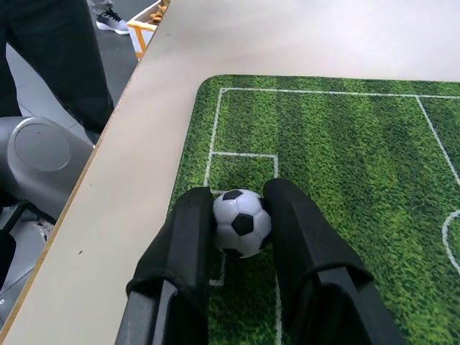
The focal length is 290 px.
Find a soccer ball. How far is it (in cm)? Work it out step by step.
Location: (243, 230)
Opposite edges: (241, 189), (243, 257)
Span in the image = √((243 − 241)² + (257 − 189)²) = 68 px
True span ≈ 2.0 cm
Depth = focal length × true span ÷ span in the image = 290 × 2.0 ÷ 68 = 8.5 cm
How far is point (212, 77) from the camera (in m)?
0.167
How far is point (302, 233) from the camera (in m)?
0.065
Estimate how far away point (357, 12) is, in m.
0.212
